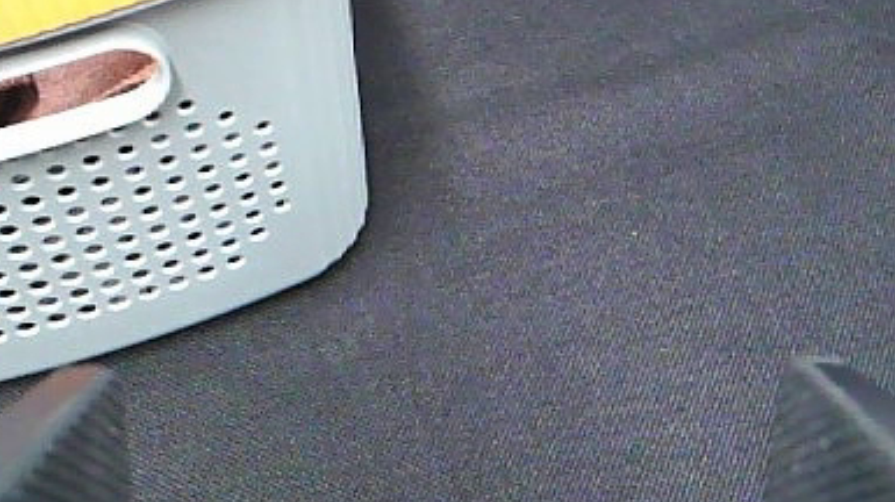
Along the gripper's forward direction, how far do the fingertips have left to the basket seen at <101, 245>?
22.6 centimeters
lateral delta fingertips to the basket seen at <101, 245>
left by 10.5 centimeters
